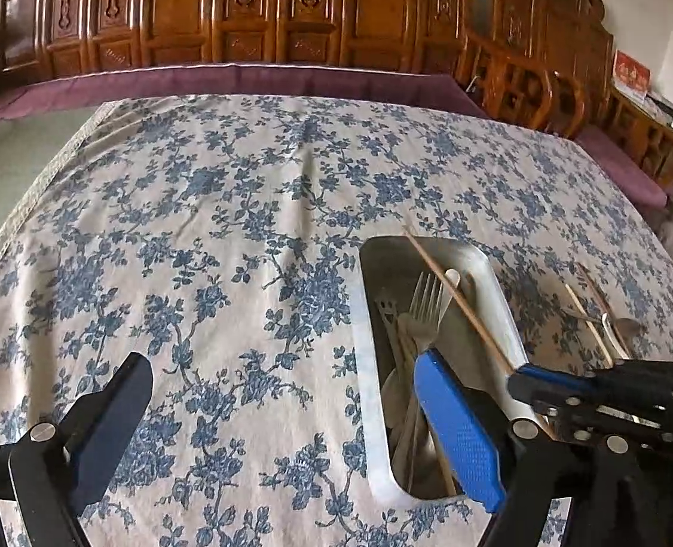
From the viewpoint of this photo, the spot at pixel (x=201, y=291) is 31.0 cm away.
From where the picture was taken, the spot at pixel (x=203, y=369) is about 26.1 cm away.
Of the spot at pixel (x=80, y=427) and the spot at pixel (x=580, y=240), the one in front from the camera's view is the spot at pixel (x=80, y=427).
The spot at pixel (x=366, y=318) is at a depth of 25.0 cm.
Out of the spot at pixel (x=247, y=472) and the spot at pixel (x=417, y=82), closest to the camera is the spot at pixel (x=247, y=472).
